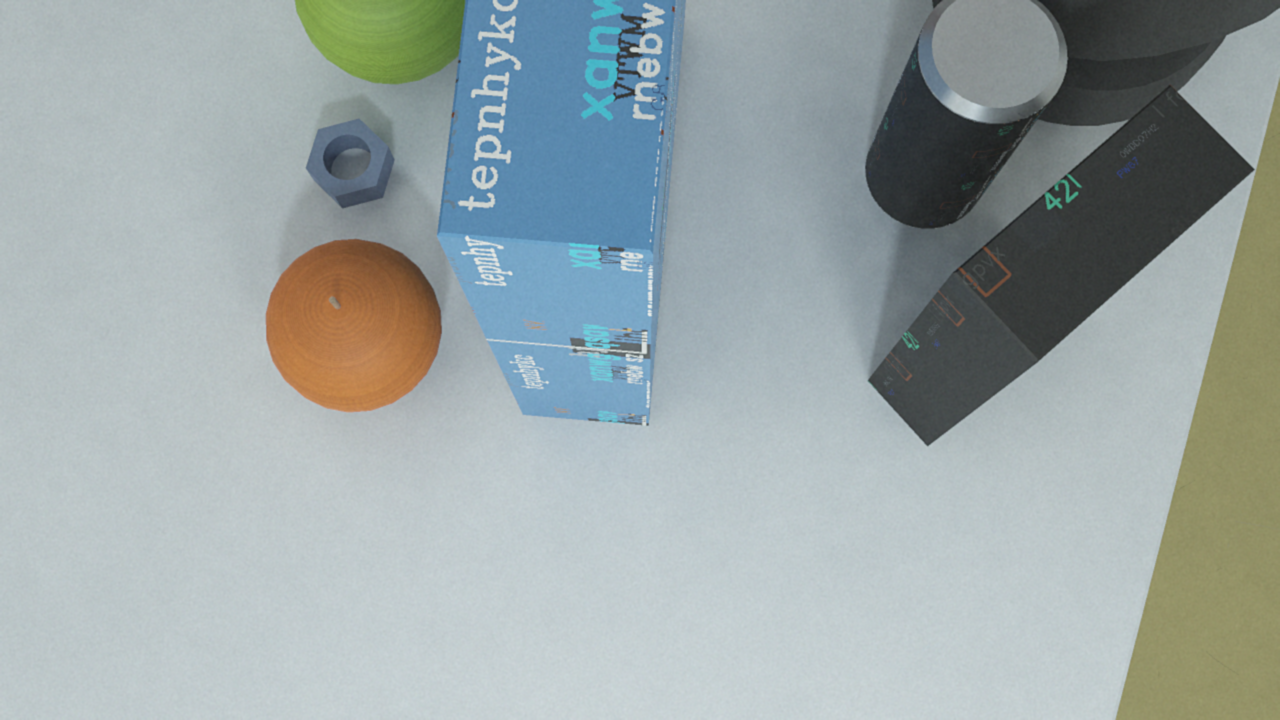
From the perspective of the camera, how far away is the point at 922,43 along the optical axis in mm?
511

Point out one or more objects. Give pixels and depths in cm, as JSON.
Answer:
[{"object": "nut", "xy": [340, 143], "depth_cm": 63.2}, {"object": "box", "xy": [565, 194], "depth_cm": 36.0}]

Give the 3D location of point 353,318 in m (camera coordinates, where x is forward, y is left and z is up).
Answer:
(0.558, 0.112, 0.016)

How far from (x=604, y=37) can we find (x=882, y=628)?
320 millimetres

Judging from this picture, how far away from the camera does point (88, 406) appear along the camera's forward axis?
2.024 ft

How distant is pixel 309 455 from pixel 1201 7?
0.403 meters

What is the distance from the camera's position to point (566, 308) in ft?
1.380

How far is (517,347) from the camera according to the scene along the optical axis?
0.480 metres

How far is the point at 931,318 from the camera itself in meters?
0.494

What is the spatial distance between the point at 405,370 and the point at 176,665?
0.159 metres

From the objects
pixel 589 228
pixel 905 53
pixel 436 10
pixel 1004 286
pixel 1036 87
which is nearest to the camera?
pixel 589 228

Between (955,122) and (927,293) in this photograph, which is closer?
(955,122)

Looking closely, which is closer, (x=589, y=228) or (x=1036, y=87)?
(x=589, y=228)

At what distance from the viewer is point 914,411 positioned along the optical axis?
0.591 metres

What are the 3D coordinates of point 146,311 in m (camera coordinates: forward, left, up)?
(0.626, 0.216, 0.021)

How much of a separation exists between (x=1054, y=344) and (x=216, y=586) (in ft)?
1.176

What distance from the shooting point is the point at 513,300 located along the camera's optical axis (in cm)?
41.7

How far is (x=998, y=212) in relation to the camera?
634 mm
